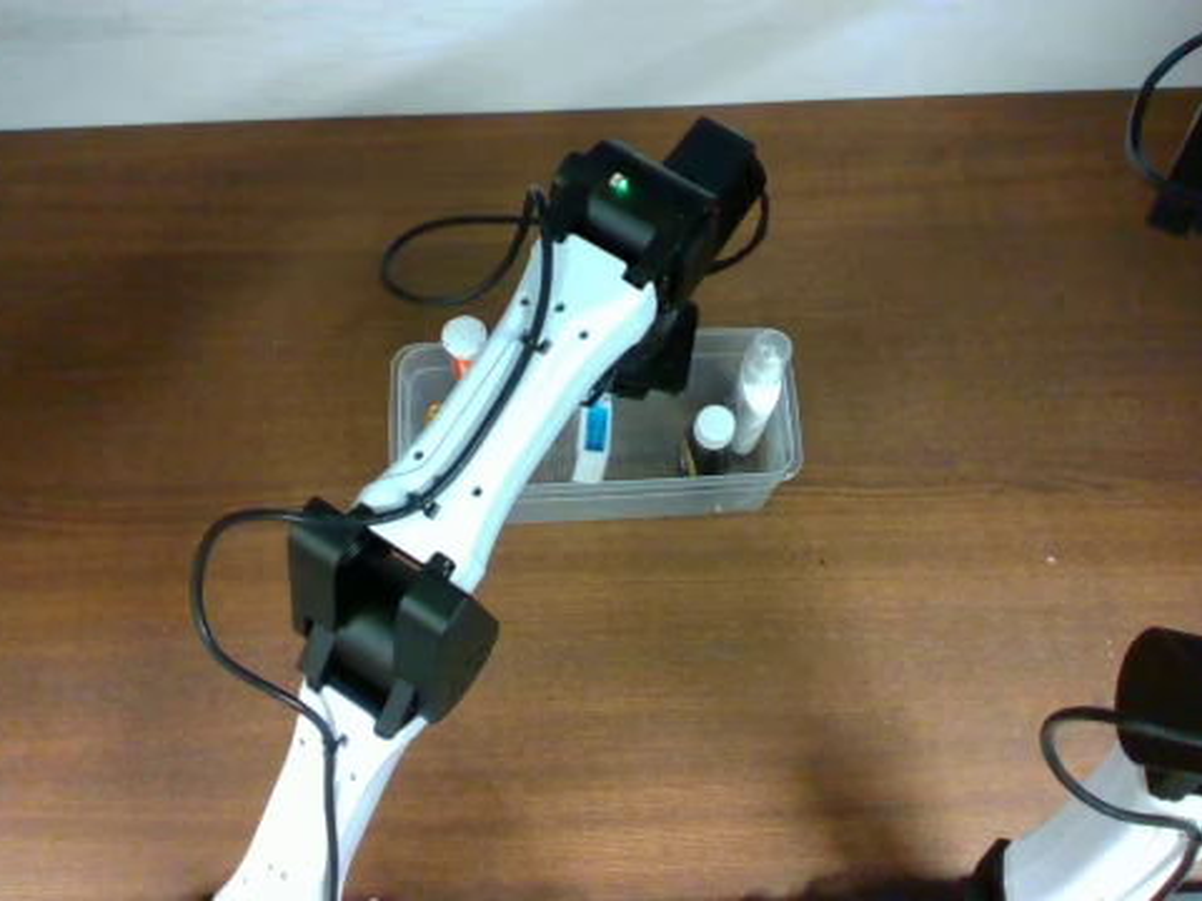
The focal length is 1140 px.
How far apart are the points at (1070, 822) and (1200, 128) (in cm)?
37.1
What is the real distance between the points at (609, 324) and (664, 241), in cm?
4.8
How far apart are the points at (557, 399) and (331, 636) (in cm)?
16.9
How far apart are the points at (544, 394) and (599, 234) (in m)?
0.085
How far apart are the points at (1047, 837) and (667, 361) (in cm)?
35.9
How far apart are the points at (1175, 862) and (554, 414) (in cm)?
38.7
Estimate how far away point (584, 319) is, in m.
0.547
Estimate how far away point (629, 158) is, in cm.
56.8
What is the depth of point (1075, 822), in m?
0.618
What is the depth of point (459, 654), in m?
0.546
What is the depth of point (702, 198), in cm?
55.8
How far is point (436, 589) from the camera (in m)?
0.513
